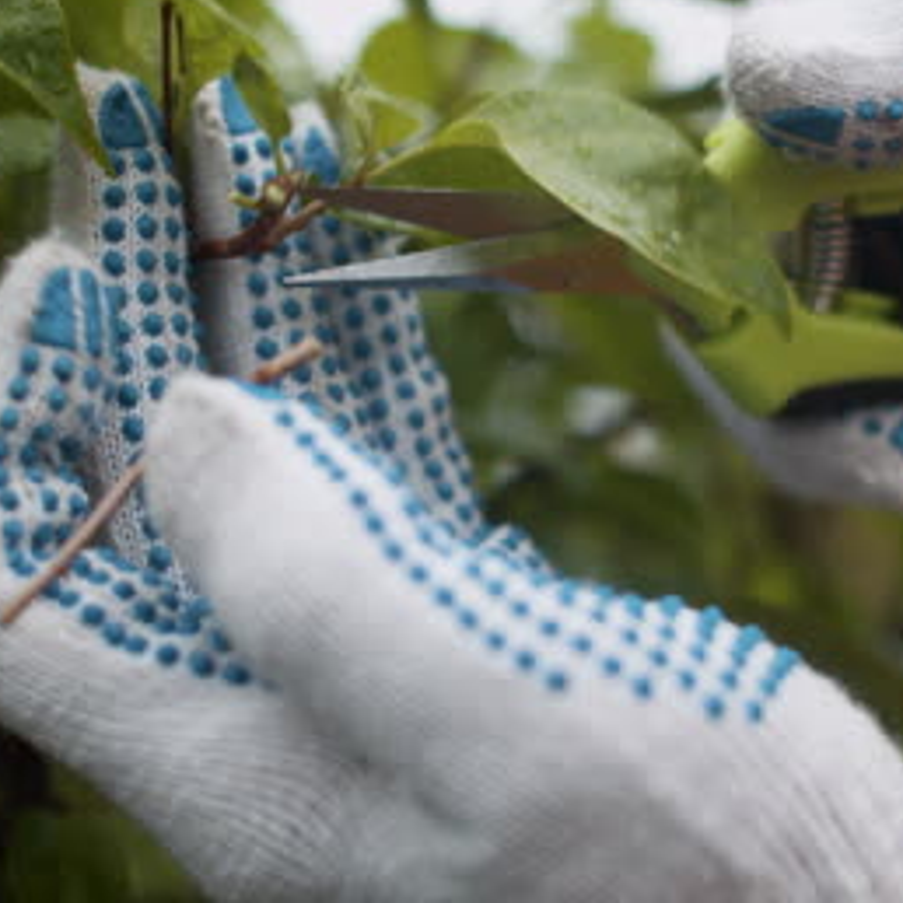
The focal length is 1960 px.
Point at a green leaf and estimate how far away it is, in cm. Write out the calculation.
Location: (614, 190)
Edges: (467, 117), (785, 285)
Span in pixels = sqrt((785 - 467)^2 + (285 - 117)^2) = 360 px
Real span: about 6.4 cm
Depth = focal length * real span / span in pixels = 1960 * 6.4 / 360 = 34.8 cm
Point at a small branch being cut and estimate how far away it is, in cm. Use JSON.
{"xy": [127, 488], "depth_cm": 32.9}
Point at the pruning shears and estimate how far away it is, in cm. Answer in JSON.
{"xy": [827, 288], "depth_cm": 41.3}
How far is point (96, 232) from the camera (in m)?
0.351
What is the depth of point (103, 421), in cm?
34.7
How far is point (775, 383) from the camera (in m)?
0.406
